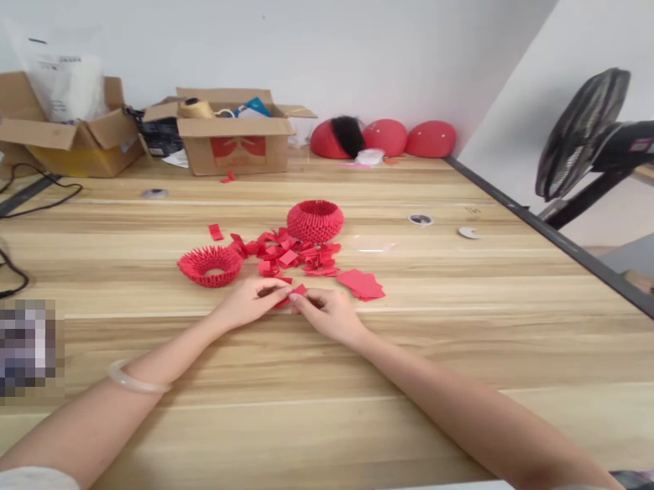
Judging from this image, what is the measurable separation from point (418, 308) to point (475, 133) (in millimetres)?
844

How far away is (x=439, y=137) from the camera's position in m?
0.943

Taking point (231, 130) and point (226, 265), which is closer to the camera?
point (226, 265)

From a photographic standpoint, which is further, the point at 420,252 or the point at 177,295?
the point at 420,252

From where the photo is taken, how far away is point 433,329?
369 millimetres

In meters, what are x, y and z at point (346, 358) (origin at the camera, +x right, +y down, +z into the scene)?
(0.023, 0.190, 0.313)

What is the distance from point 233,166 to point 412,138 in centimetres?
63.4

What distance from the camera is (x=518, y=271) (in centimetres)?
51.3

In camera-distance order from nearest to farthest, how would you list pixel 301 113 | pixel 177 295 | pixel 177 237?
pixel 177 295 → pixel 177 237 → pixel 301 113

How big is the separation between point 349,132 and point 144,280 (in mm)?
785

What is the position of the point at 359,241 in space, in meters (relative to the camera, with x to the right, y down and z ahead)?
(0.062, -0.007, 0.526)

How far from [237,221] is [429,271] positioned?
0.394m

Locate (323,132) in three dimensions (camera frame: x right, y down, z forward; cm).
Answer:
(-1.8, -45.6, 86.5)

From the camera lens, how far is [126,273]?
0.391m

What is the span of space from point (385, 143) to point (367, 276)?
723mm

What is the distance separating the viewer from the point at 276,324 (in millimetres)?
342

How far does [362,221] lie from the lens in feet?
1.978

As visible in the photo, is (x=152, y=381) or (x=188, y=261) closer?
(x=152, y=381)

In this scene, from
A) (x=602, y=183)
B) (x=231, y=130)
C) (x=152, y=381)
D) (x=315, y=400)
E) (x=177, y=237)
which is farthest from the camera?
(x=602, y=183)

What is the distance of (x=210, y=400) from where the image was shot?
249mm

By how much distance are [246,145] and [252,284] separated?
53.6 cm

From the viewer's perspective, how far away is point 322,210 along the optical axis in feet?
1.525

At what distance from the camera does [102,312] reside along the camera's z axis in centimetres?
33.3
